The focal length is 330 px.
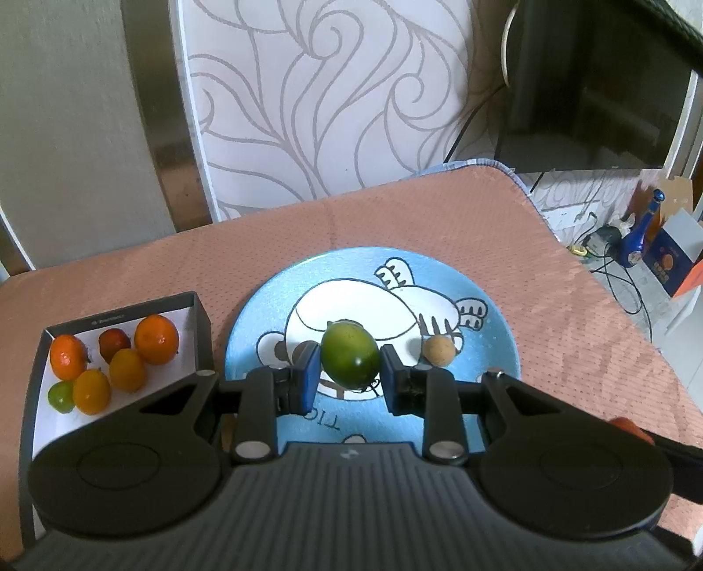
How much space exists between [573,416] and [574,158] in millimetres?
701

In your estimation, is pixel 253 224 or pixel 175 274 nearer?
pixel 175 274

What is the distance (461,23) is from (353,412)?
54.4 cm

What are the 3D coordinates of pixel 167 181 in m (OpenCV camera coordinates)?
(-0.232, -0.120, 0.358)

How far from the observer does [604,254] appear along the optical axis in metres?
0.89

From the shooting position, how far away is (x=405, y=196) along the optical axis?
16.44 inches

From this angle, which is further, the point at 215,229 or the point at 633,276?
the point at 633,276

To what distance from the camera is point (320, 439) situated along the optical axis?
19.6 cm

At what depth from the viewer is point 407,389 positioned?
0.10m

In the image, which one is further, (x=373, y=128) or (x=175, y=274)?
(x=373, y=128)

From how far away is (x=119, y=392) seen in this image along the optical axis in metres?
0.21

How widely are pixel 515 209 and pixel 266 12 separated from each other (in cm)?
42.7

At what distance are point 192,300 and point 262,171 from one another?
286 mm

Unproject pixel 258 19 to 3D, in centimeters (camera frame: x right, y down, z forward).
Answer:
(-11.7, -32.2, 30.7)

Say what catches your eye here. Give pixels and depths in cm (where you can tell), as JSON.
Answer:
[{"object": "dark TV", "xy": [606, 88]}, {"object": "blue cartoon plate", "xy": [263, 325], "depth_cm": 24.6}, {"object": "patterned white panel", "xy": [330, 96], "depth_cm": 41.8}, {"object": "green fruit", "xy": [350, 357], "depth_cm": 14.4}, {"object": "black-walled box", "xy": [193, 327]}, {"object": "small tan fruit", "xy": [438, 350], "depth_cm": 22.6}]

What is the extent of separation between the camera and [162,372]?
0.23 metres

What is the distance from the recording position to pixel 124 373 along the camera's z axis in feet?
0.66

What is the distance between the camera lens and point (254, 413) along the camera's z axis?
75 millimetres
